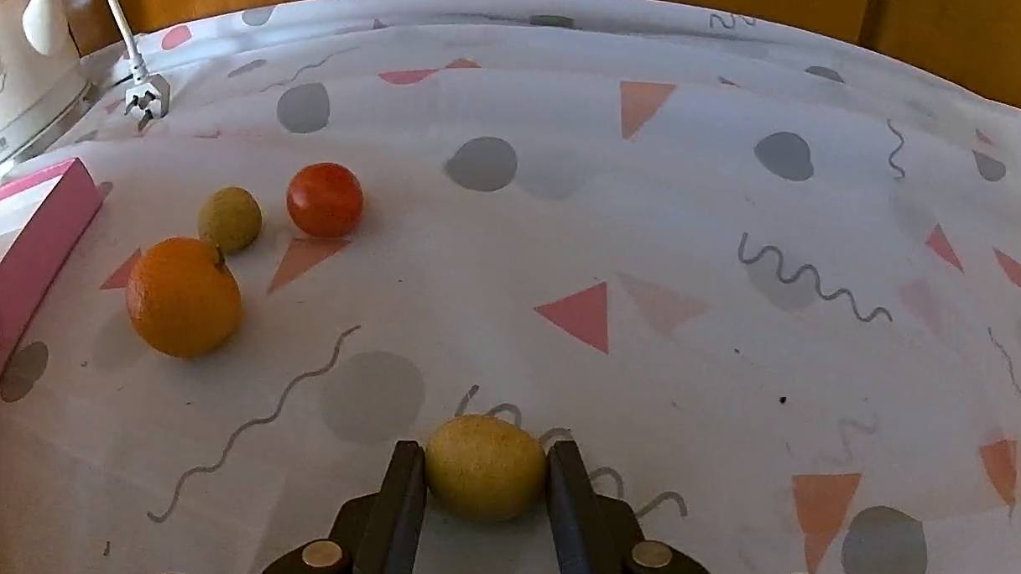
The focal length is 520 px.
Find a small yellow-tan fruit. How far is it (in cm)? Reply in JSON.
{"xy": [486, 467], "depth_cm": 10.7}
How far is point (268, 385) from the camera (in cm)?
14.5
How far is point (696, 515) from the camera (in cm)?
11.3
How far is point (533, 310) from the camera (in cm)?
15.9
